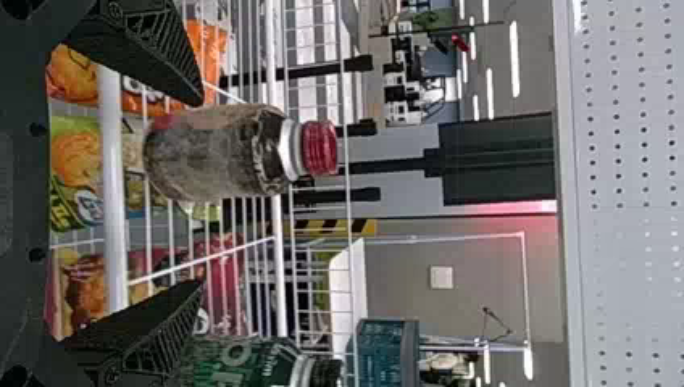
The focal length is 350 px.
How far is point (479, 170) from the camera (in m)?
1.334
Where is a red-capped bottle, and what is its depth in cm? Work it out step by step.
Position in the image: (229, 150)
Edges: (235, 105), (246, 195)
Span in the image = √((246 − 235)² + (195 − 105)²) = 91 px
Actual span ≈ 6.1 cm
Distance from the camera = focal length × actual span / span in the image = 350 × 6.1 / 91 = 23.5 cm
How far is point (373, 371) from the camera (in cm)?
122.2
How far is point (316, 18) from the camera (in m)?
3.868
